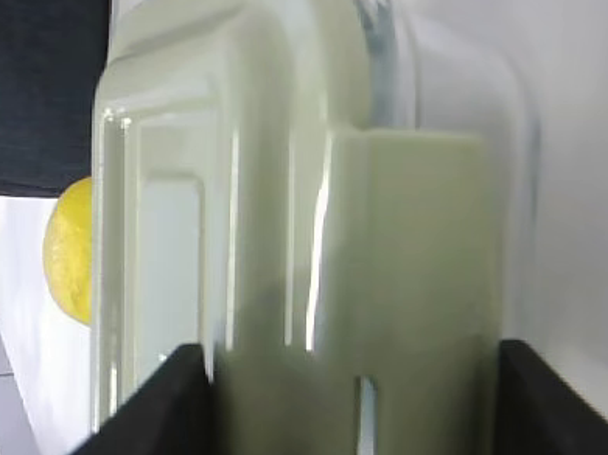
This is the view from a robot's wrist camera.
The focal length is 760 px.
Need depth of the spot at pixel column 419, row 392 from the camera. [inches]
around 3.9 in
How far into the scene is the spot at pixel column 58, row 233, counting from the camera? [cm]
around 30.6 cm
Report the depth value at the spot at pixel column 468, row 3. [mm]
around 165 mm
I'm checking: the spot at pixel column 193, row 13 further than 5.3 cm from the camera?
yes
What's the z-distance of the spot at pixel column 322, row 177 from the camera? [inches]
around 3.8 in
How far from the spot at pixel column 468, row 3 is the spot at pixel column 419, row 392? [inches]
around 3.9 in
